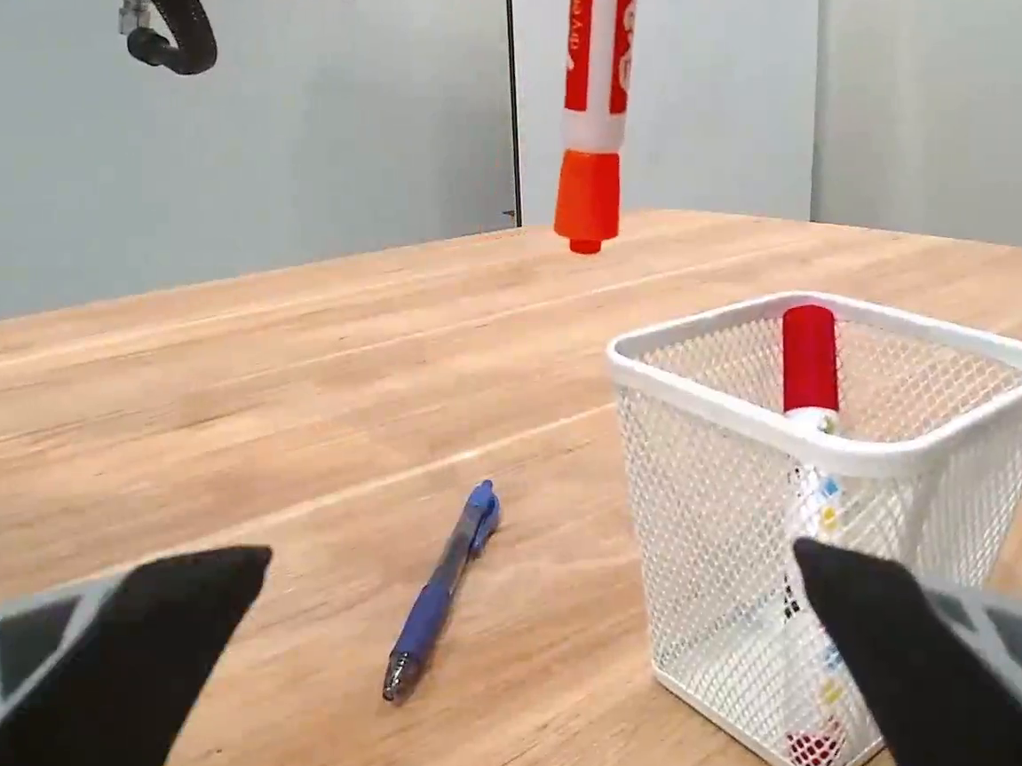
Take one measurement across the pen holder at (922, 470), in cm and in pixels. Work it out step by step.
Physical size ≈ 13.5 cm
Edge pixels: (706, 716), (858, 302)
Size in the image = √((858 − 706)² + (716 − 302)²) = 441 px
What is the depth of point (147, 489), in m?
0.408
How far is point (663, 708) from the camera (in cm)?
25.5
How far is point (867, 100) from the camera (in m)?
2.782
